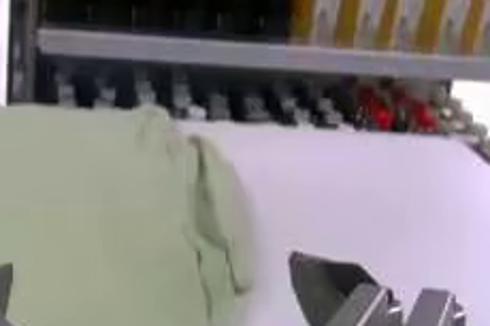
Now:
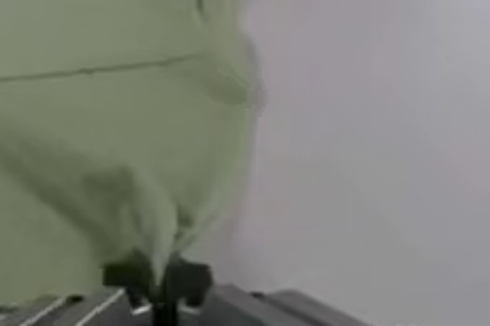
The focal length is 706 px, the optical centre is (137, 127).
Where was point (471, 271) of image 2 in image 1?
out of view
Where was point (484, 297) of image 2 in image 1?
out of view
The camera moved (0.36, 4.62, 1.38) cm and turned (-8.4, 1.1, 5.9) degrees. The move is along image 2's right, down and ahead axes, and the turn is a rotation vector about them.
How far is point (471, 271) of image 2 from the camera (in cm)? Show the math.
Same point in image 1: out of view, so can't triangulate
Depth ≈ 23.6 cm
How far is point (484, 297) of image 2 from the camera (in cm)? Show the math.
Same point in image 1: out of view, so can't triangulate
Depth ≈ 22.8 cm
